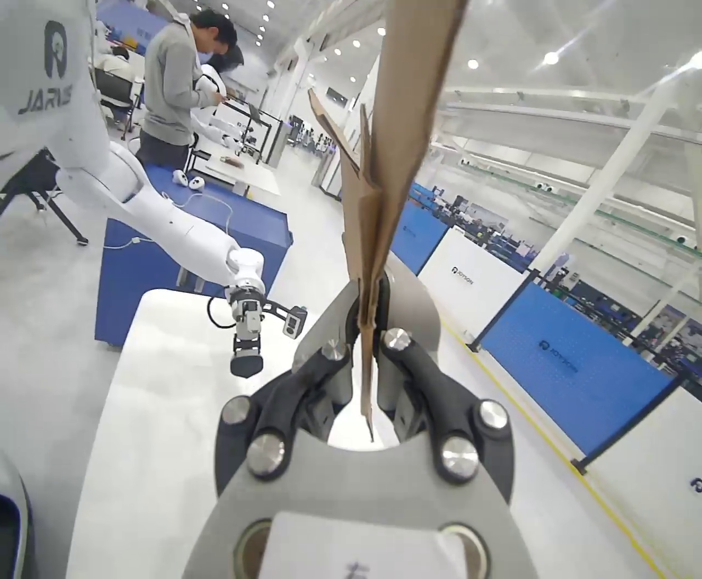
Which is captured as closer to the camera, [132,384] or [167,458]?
[167,458]

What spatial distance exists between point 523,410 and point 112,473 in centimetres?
332.3

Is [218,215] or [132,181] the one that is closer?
[132,181]

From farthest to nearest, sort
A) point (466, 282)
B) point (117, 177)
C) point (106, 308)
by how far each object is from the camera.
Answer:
1. point (466, 282)
2. point (106, 308)
3. point (117, 177)

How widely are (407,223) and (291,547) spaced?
16.160ft

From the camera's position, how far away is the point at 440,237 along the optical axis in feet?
13.57

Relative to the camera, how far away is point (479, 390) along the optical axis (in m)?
2.67

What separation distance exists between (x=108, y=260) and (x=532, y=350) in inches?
137.14

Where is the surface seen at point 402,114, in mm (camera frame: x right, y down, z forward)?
(12, -42, 68)

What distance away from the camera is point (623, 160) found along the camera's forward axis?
237.4 cm

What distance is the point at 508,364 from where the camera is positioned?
115.33 inches

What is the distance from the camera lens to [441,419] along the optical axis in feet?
0.22

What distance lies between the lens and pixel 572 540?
4.943 feet

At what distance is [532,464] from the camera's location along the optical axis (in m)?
2.02

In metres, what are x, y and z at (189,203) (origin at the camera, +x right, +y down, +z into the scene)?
(-0.697, -0.296, 1.045)

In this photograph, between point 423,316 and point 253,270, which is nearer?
point 423,316

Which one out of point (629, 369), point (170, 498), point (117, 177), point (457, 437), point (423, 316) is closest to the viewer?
point (457, 437)

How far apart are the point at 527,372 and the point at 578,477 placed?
989 millimetres

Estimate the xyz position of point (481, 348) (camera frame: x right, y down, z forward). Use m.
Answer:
(1.554, 0.929, 3.296)

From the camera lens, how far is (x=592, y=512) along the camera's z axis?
1832 millimetres

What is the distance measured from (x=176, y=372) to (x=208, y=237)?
0.31m

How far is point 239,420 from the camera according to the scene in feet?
0.23

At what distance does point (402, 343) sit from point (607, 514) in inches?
131.28
